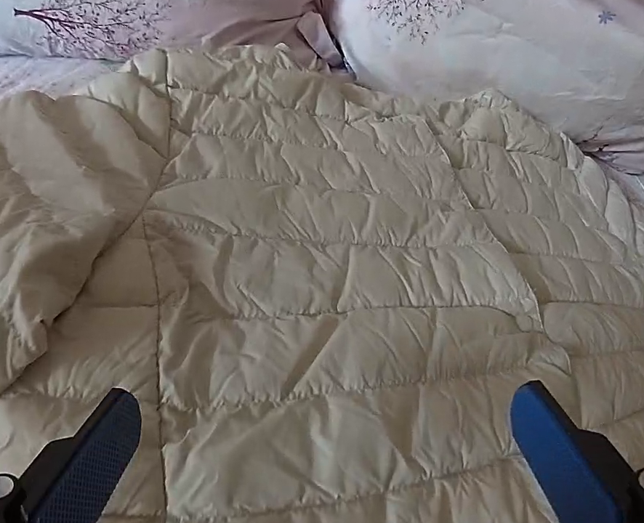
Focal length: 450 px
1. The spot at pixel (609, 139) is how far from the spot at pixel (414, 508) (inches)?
20.0 inches
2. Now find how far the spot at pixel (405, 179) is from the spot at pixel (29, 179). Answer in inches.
9.2 inches
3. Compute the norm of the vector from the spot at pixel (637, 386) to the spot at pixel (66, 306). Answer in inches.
12.3 inches
